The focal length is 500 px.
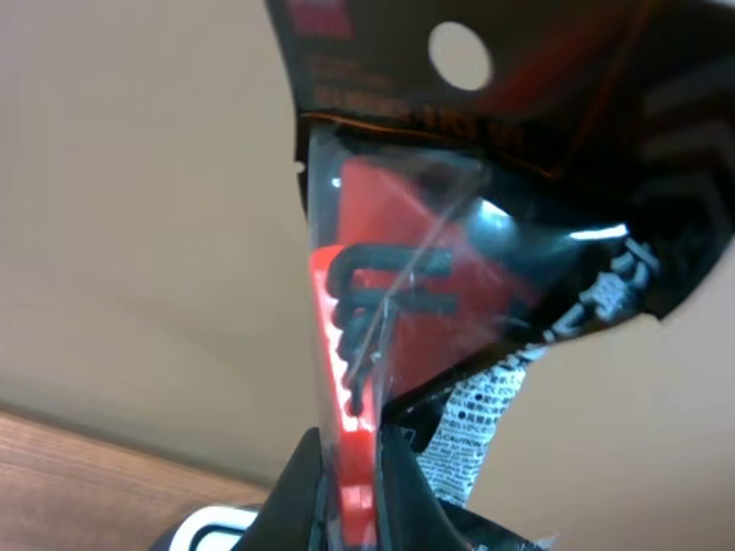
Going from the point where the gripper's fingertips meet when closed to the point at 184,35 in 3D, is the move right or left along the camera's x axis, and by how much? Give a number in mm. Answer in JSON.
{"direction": "left", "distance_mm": 71}

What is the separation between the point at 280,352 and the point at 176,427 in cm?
12.8

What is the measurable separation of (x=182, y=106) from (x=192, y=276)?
0.102 meters

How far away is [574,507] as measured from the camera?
20.92 inches

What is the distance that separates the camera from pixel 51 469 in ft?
1.098

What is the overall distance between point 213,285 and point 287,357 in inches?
3.07

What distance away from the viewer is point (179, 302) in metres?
0.298

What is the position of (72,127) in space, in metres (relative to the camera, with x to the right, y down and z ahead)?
(-0.134, -0.067, 0.221)

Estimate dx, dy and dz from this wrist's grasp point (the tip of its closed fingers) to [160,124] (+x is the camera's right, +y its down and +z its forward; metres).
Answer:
(-0.091, -0.103, 0.128)

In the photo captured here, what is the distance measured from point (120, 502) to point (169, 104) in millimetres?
287

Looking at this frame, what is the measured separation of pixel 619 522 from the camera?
1.852 feet

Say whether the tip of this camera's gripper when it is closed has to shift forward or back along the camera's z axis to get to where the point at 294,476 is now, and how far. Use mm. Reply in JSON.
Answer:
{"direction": "back", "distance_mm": 23}

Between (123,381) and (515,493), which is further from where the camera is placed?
(515,493)

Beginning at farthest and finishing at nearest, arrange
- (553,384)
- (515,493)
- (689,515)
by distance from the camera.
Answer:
(689,515), (515,493), (553,384)

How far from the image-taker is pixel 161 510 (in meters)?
0.363

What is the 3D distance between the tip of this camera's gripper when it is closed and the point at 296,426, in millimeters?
319

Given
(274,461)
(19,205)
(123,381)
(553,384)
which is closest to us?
(19,205)

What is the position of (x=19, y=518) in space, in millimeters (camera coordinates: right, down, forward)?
(-221, 154, 306)

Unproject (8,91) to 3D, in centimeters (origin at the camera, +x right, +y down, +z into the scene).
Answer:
(-15.5, -8.0, 20.8)

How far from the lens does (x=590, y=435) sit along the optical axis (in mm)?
434

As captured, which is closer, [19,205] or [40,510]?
[19,205]

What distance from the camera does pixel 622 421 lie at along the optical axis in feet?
1.383

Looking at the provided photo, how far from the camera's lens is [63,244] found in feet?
0.865

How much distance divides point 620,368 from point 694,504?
0.305 meters

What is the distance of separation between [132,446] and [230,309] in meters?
0.175

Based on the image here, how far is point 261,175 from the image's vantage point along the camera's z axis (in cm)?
24.4

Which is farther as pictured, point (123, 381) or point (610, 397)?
point (610, 397)
